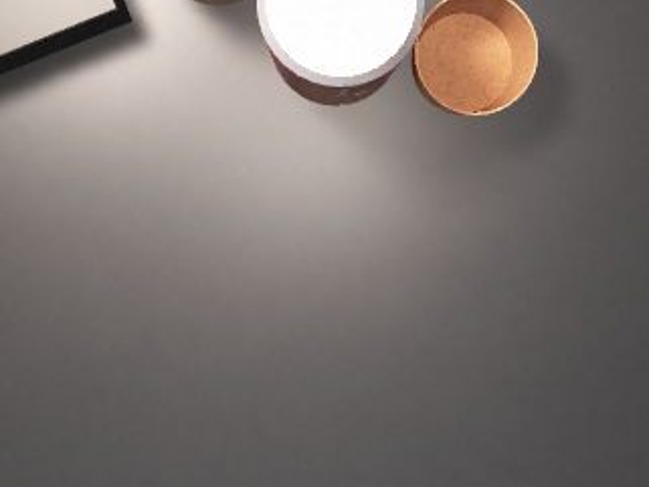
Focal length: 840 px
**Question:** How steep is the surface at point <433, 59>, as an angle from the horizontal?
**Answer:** 0 deg

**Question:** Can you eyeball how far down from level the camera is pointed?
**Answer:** 85 deg

